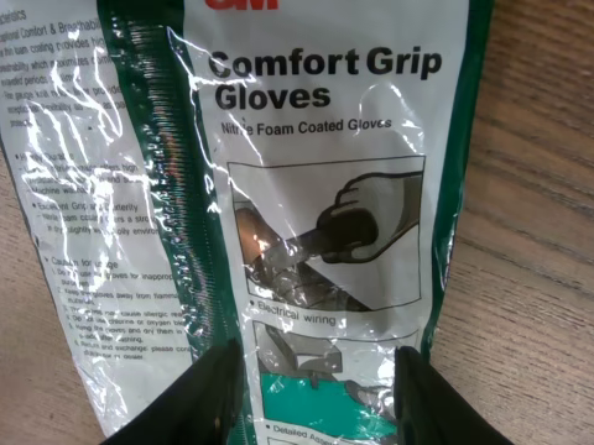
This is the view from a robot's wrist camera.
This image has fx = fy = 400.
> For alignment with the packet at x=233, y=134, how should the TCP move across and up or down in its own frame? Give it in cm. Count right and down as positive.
-1.8, -5.0
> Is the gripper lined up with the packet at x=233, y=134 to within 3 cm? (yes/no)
no
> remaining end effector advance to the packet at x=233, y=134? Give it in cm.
2.3
